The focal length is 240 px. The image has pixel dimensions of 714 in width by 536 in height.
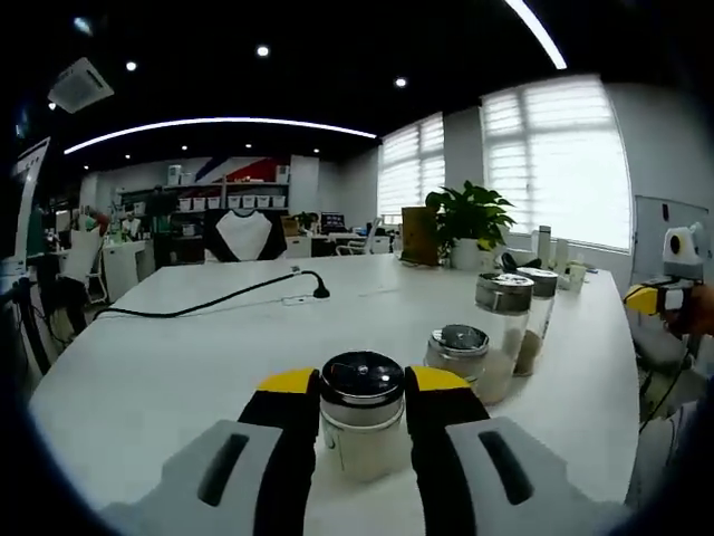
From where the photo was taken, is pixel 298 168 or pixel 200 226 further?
pixel 298 168

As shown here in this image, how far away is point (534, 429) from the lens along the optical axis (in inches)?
4.94

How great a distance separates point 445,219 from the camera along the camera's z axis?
895 millimetres

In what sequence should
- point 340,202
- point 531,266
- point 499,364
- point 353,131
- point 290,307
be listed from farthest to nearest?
point 340,202 → point 353,131 → point 531,266 → point 290,307 → point 499,364

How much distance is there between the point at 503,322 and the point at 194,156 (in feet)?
18.85

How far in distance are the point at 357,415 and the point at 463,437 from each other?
52mm

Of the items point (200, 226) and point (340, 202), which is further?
point (340, 202)

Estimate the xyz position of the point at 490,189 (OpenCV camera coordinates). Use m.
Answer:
(1.436, -0.870, 2.315)

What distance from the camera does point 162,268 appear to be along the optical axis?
2.371ft

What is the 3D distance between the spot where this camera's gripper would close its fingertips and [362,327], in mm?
245

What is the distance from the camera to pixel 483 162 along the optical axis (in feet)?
7.51

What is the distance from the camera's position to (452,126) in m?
2.58

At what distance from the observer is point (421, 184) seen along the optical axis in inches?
132.30

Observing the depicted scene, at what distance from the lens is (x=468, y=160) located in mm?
2480

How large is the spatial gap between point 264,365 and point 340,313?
0.20 meters

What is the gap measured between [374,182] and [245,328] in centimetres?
445.3

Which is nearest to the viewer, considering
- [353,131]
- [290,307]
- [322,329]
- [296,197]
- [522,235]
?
[322,329]

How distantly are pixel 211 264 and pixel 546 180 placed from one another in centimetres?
272.5

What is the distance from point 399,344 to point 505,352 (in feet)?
0.55

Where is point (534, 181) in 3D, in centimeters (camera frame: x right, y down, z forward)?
(172.7, -85.1, 181.3)

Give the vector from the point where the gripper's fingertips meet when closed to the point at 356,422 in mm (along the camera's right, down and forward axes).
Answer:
(-1, 21, -35)

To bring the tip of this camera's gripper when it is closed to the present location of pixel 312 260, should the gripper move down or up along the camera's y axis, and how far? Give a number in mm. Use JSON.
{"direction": "up", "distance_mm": 71}

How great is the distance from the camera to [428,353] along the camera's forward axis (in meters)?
0.15

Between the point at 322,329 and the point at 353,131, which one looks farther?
the point at 353,131

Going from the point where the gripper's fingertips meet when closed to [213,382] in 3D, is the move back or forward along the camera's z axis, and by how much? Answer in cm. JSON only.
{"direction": "forward", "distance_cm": 6.4}

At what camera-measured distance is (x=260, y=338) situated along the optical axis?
302mm

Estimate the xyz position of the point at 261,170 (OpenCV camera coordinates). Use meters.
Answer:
(-2.282, -2.101, 4.543)
